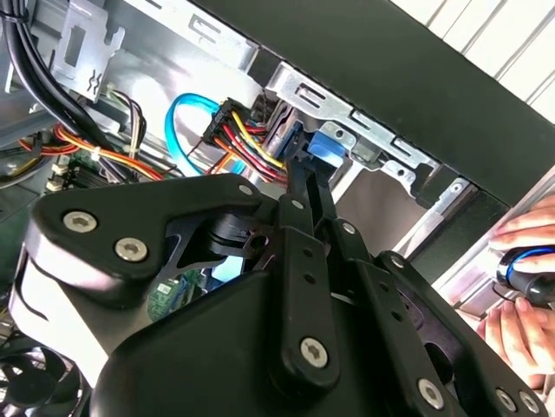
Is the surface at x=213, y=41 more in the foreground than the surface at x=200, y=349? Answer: nope
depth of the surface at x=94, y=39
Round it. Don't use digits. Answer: twenty-three centimetres
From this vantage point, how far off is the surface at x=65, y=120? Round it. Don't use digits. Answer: twenty-one centimetres
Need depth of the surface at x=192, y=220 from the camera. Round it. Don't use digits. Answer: nine centimetres
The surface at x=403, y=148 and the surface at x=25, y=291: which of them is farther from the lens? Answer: the surface at x=403, y=148
